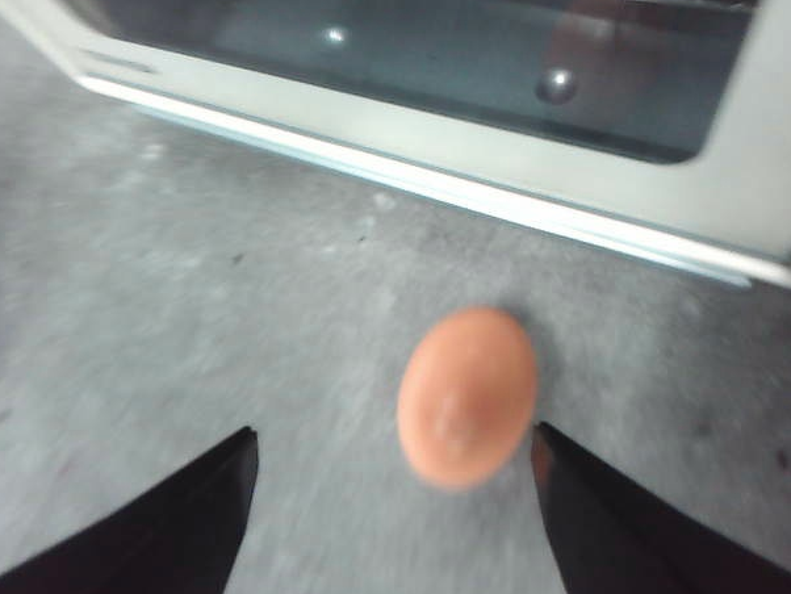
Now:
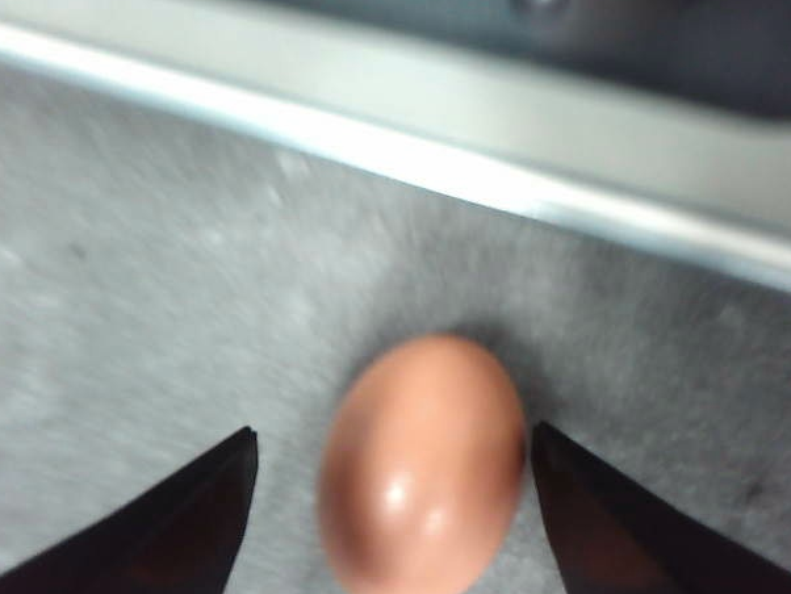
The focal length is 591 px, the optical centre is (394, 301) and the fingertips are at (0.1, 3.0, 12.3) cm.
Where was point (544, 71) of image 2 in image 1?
[560, 138]
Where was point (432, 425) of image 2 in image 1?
[472, 362]
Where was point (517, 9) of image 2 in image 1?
[540, 98]
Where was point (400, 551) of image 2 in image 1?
[449, 441]
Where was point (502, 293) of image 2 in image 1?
[528, 290]
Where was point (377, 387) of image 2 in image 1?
[434, 348]
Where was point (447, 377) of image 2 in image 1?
[484, 333]
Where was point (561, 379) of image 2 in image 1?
[568, 348]
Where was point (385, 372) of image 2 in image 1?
[440, 337]
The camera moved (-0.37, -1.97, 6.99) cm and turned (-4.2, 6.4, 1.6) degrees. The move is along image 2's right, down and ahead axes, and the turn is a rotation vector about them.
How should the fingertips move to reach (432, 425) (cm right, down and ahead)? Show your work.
In image 1: (472, 362)
Lens distortion: small
With the camera's turn undone = (472, 362) rotated by (4.2, -6.4, -1.6) degrees = (406, 317)
Disparity in y = 317 - 425 = -108 px
Pixels from centre = 317 - 301 = 16 px
Depth = (focal length × move down - pixels from centre × move ahead) / disparity = (591 × (-1.97) - 16 × 6.99) / (-108) = (-1164.27 - 111.84) / (-108) = -1276.11 / (-108) = 11.8 cm
Right of the camera = (x - centre x) × depth / focal length = (432 - 394) × 11.8 / 591 = 0.8 cm
Down from the camera = (y - centre y) × depth / focal length = (425 - 301) × 11.8 / 591 = 2.5 cm
From the fingertips = (right, down, depth) - fingertips = (0.8, 2.5, 11.8) - (0.1, 3.0, 12.3) = (0.7, -0.5, -0.5) cm
Between the fingers? yes
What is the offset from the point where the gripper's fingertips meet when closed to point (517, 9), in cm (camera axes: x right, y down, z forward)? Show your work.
In image 1: (540, 98)
Lens distortion: small
With the camera's turn undone = (540, 98) rotated by (4.2, -6.4, -1.6) degrees = (468, 50)
Disparity in x = 468 - 517 = -49 px
Pixels from centre = 468 - 394 = 74 px
Depth = (focal length × move right - pixels from centre × move ahead) / disparity = (591 × (-0.37) - 74 × 6.99) / (-49) = (-218.67 - 517.26) / (-49) = -735.93 / (-49) = 15.0 cm
Right of the camera = (x - centre x) × depth / focal length = (517 - 394) × 15.0 / 591 = 3.1 cm
Down from the camera = (y - centre y) × depth / focal length = (9 - 301) × 15.0 / 591 = -7.4 cm
From the fingertips = (right, down, depth) - fingertips = (3.1, -7.4, 15.0) - (0.1, 3.0, 12.3) = (3.0, -10.4, 2.7) cm
Between the fingers? no
